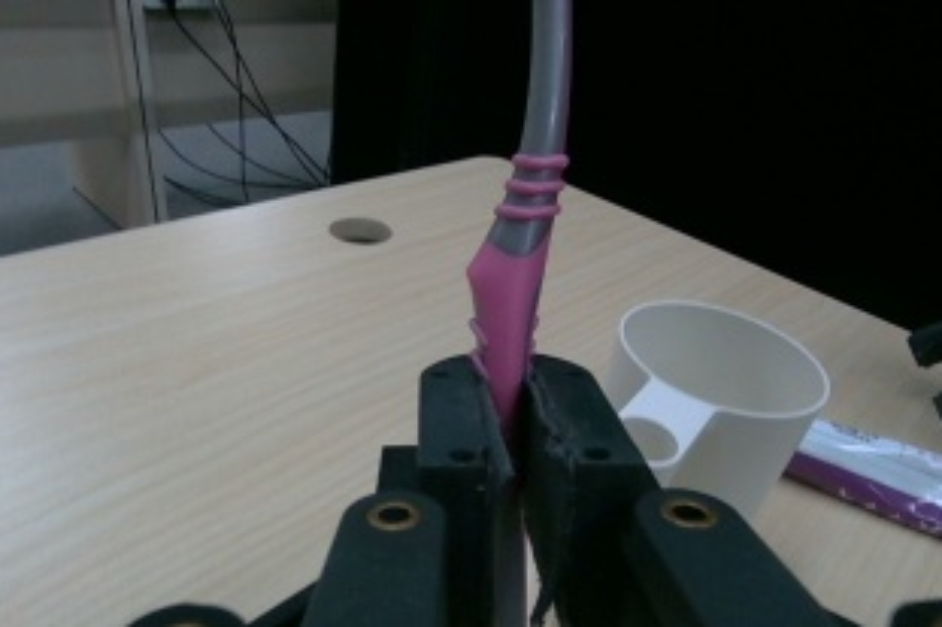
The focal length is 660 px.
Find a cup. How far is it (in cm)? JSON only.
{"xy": [719, 389], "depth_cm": 27.6}
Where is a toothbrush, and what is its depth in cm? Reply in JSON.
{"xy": [507, 265], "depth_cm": 9.4}
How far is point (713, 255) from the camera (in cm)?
57.1
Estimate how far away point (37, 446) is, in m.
0.29
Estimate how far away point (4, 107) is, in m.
1.30
